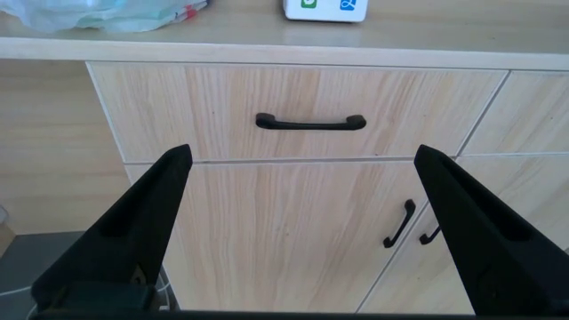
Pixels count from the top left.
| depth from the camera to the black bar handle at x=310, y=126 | 344 millimeters |
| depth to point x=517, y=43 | 353 millimeters |
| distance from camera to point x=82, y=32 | 285 millimeters |
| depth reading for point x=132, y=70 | 296 millimeters |
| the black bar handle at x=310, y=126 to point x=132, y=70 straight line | 196 millimeters |
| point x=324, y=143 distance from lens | 385 millimeters |
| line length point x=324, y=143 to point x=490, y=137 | 236 millimeters |
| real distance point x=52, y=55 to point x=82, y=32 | 35 millimeters |
